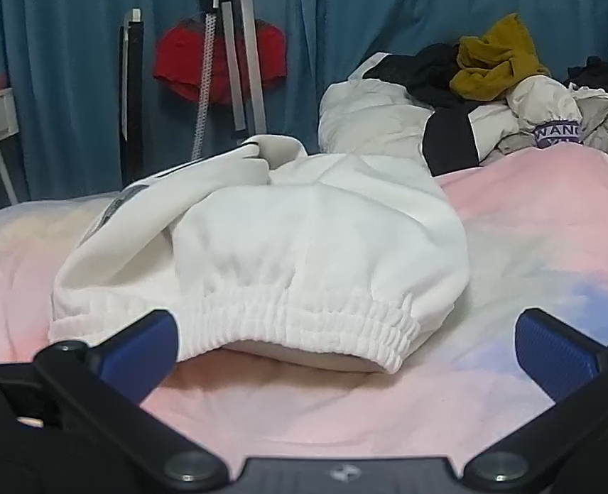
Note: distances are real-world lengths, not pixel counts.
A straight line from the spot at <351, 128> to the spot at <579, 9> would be 92 centimeters long.
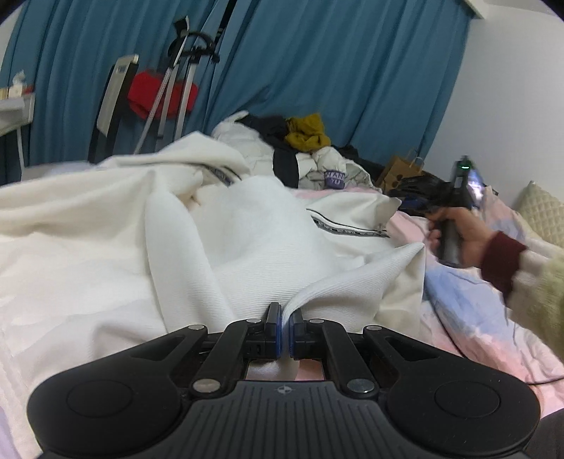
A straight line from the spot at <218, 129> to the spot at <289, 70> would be 62 centimeters long.
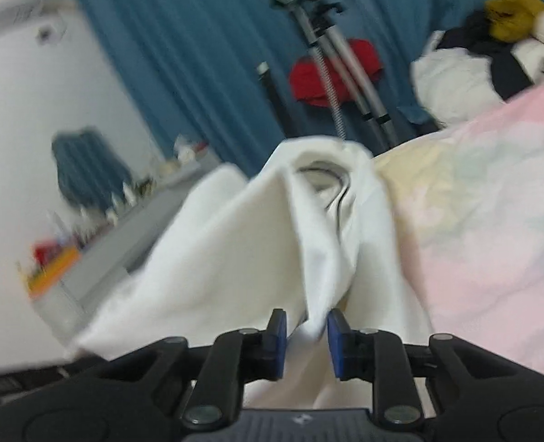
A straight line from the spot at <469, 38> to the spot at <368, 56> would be 50 centimeters long.
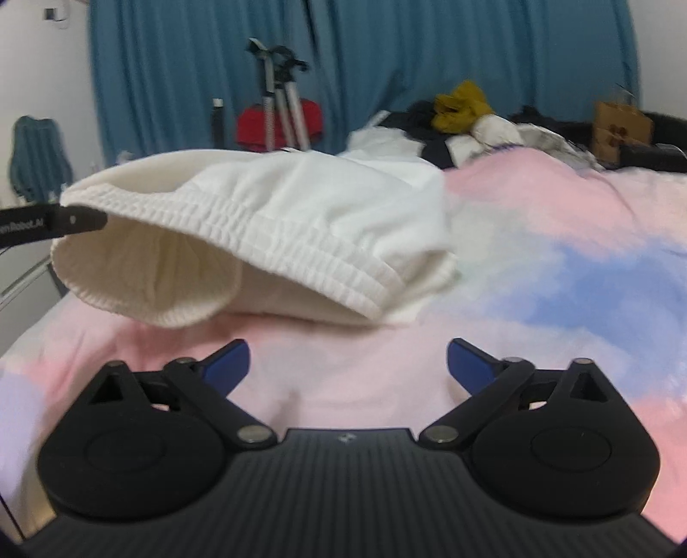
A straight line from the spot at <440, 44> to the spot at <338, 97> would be 58 centimeters long.
